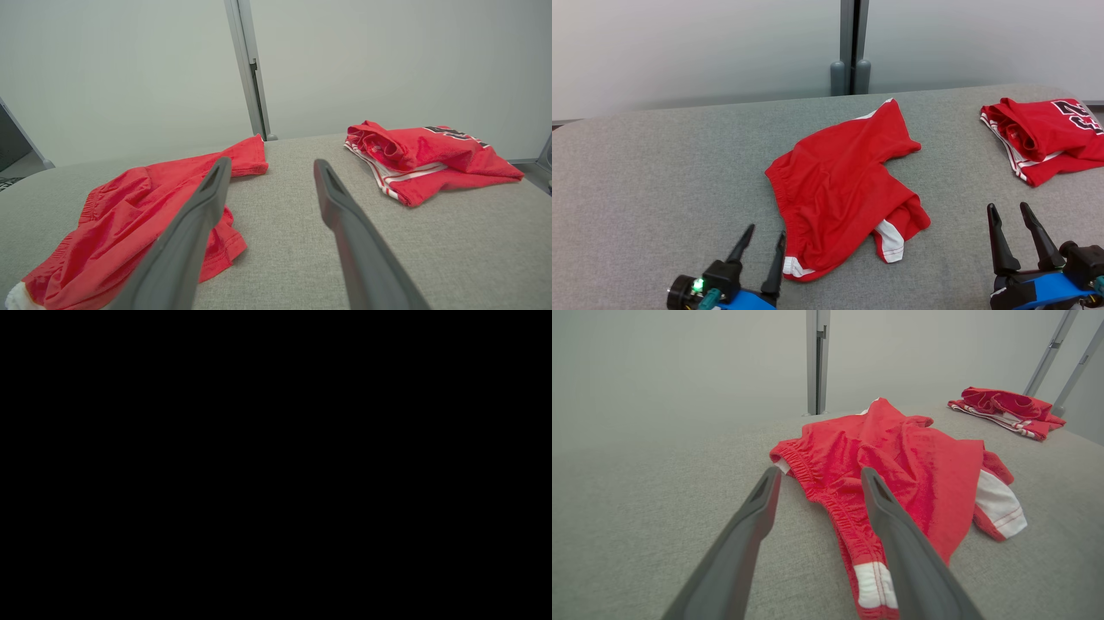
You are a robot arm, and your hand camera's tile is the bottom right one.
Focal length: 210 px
the jersey at (1004, 407) real width ... 62 mm
the jersey at (1004, 407) maximum length ... 209 mm
